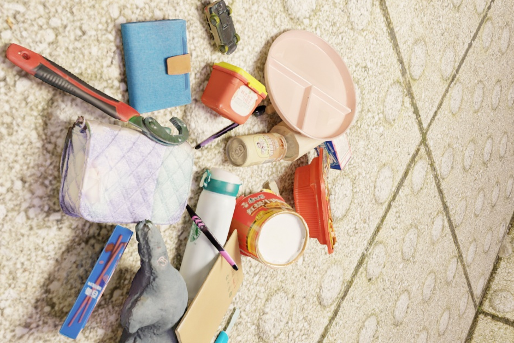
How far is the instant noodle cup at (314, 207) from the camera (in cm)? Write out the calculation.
Edges: (321, 149), (330, 253)
Actual size across the line of sight ≈ 22.2 cm
Size in pixels = √((330 − 321)² + (253 − 149)²) = 104 px
Focal length ≈ 500 px
Distance = focal length × actual size ÷ size in pixels = 500 × 22.2 ÷ 104 = 106.7 cm
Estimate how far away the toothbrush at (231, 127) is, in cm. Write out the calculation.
Edges: (196, 149), (266, 105)
Actual size across the line of sight ≈ 14.9 cm
Size in pixels = √((266 − 196)² + (149 − 105)²) = 83 px
Distance = focal length × actual size ÷ size in pixels = 500 × 14.9 ÷ 83 = 89.8 cm
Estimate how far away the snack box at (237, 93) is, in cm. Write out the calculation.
Edges: (213, 63), (265, 97)
Actual size across the line of sight ≈ 10.5 cm
Size in pixels = √((265 − 213)² + (97 − 63)²) = 62 px
Distance = focal length × actual size ÷ size in pixels = 500 × 10.5 ÷ 62 = 84.7 cm
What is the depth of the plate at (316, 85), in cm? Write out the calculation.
Edges: (308, 31), (308, 137)
Actual size across the line of sight ≈ 20.7 cm
Size in pixels = 137 − 31 = 106 px
Distance = focal length × actual size ÷ size in pixels = 500 × 20.7 ÷ 106 = 97.6 cm
